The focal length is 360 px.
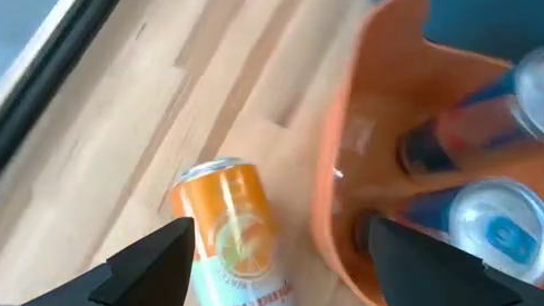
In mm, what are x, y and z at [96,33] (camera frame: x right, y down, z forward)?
(-148, -100, 300)

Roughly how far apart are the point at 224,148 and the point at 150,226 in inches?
3.34

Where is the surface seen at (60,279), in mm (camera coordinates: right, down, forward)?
(-158, 95, 255)

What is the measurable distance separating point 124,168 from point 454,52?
0.267 m

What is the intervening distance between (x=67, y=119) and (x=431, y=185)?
30.3 cm

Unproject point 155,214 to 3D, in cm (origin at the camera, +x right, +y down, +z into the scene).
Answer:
(-9.2, 4.8, 27.6)

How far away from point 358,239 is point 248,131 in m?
0.125

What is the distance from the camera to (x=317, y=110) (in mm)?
314

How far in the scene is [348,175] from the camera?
30.1 cm

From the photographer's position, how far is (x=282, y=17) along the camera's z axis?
0.329 metres

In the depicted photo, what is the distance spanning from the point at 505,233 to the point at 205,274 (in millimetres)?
159

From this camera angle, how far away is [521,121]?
0.194 meters

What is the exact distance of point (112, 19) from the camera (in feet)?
1.004

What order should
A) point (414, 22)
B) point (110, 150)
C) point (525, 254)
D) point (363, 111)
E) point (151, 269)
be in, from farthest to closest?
1. point (363, 111)
2. point (110, 150)
3. point (414, 22)
4. point (525, 254)
5. point (151, 269)

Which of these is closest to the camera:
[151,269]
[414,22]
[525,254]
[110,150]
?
[151,269]

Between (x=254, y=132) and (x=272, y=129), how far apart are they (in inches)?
0.60

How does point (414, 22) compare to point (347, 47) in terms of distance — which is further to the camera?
point (347, 47)

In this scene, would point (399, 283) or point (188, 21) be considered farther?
point (188, 21)

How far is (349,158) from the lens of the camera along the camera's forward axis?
12.00 inches

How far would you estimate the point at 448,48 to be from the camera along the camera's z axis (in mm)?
275

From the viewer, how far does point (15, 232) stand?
25.8cm

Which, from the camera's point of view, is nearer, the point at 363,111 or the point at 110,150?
the point at 110,150

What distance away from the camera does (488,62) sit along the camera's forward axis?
0.921 feet
